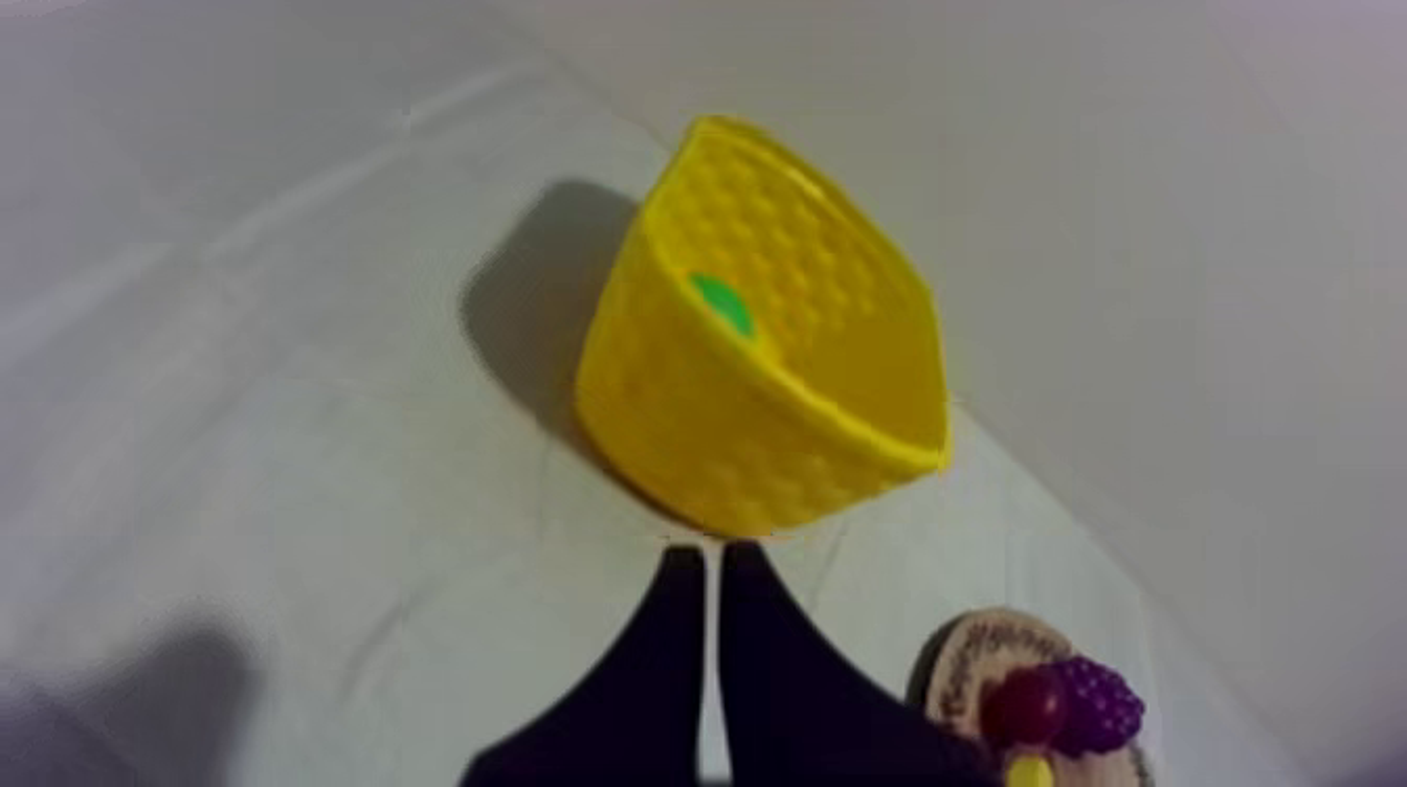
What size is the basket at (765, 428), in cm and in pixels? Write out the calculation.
Real span ≈ 17.5 cm
Opposite edges: (618, 260), (946, 463)
Apparent span = √((946 - 618)² + (463 - 260)²) = 386 px
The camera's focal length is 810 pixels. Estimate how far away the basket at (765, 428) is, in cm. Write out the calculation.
Depth = focal length · real span / apparent span = 810 · 17.5 / 386 = 36.7 cm
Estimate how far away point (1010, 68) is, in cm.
55.8
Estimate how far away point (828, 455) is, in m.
0.348
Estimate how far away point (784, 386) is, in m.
0.323
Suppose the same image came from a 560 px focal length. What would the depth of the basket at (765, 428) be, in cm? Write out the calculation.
Depth = focal length · real span / apparent span = 560 · 17.5 / 386 = 25.4 cm
